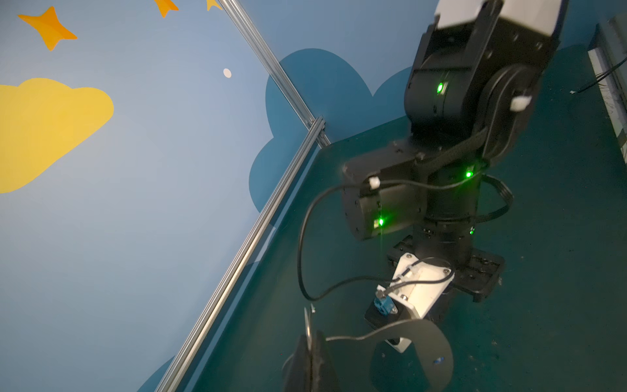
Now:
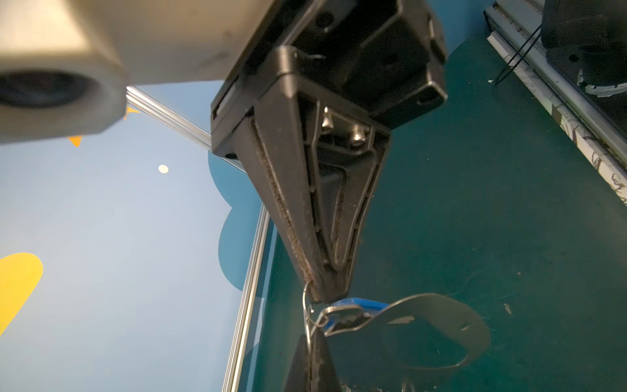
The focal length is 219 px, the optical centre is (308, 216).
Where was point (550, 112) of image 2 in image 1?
[617, 134]
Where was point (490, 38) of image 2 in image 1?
[591, 52]
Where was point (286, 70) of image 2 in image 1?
moved
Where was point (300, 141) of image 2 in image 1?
moved
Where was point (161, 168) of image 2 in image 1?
[225, 71]
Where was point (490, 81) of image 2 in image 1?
[572, 92]
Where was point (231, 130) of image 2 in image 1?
moved
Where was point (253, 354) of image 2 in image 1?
[252, 267]
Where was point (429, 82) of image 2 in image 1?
moved
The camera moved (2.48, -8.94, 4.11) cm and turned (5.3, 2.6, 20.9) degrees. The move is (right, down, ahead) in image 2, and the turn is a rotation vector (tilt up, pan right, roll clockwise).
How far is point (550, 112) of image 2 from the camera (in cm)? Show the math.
Match in image 1: (617, 134)
Lens distortion: small
Corrected for the turn = (617, 134) rotated by (-5.3, -2.6, -20.9) degrees = (536, 68)
Disparity in y = 68 - 112 = -44 px
Pixels from centre = 68 - 216 = -148 px
Depth = (focal length · move down - pixels from centre · move ahead) / disparity = (219 · (-8.94) - (-148) · 4.11) / (-44) = (-1957.86 - (-608.28)) / (-44) = -1349.58 / (-44) = 30.7 cm
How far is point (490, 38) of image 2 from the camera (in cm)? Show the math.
Match in image 1: (591, 52)
Lens distortion: small, but non-square pixels can throw off triangulation
Depth by eye ≈ 42.4 cm
